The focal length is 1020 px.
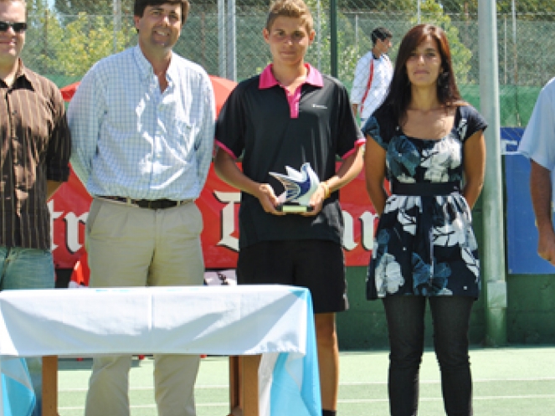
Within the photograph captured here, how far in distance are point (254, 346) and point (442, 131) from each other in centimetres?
164

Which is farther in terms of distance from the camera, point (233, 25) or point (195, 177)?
point (233, 25)

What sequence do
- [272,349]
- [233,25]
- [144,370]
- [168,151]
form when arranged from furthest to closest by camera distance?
[233,25] > [144,370] > [168,151] > [272,349]

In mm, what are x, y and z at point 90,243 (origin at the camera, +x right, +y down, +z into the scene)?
(-885, 167, 4853)

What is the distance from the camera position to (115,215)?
4.71m

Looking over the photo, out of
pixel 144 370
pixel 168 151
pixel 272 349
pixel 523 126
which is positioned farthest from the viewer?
pixel 523 126

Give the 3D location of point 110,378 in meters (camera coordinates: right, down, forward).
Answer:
(-0.76, 0.78, 4.64)

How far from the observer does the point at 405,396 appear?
15.1 ft

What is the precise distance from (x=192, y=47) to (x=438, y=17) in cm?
488

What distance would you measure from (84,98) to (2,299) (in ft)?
5.09

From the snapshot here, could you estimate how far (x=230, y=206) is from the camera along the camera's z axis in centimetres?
826

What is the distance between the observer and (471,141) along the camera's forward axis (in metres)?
4.76

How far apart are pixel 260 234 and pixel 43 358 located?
4.76ft

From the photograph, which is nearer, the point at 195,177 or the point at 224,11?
the point at 195,177

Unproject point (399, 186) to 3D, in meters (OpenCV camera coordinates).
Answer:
(0.57, -0.10, 4.74)

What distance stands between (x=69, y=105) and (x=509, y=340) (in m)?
5.10

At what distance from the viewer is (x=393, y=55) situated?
15.7 metres

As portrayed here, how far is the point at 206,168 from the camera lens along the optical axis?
4922mm

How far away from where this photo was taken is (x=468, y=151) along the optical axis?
4774mm

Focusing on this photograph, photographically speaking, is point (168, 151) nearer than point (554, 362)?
Yes

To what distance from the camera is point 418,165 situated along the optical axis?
4657 mm

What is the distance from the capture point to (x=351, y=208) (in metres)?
8.37

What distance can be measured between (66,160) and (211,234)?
3555 mm
